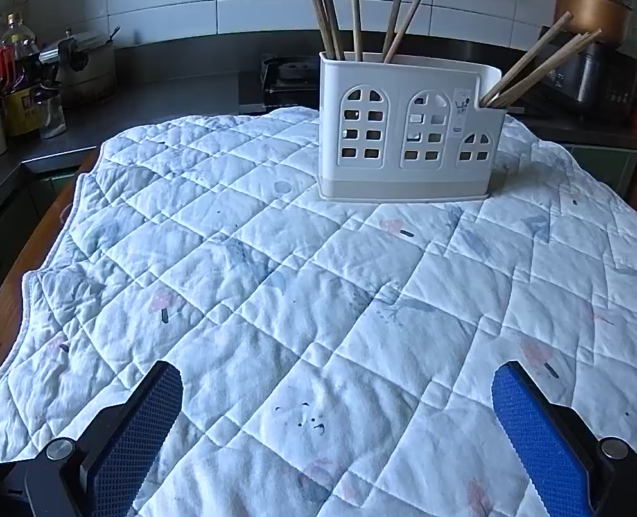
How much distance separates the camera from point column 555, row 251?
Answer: Estimated at 341 millimetres.
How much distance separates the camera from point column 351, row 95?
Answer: Estimated at 337 millimetres.
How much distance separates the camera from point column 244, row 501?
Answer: Estimated at 168 millimetres.
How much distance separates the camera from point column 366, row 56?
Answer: Estimated at 365 millimetres.
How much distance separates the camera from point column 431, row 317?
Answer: Estimated at 272 millimetres.
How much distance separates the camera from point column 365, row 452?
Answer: Estimated at 193 millimetres.
